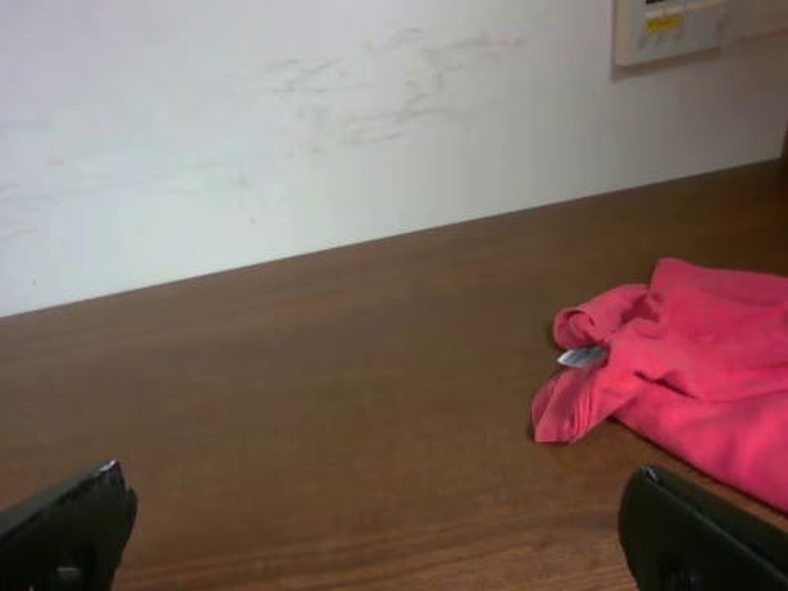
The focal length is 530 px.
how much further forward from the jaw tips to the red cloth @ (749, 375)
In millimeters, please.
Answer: 190
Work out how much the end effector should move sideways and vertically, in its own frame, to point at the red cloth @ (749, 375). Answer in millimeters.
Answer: 217 to the right / 99 down
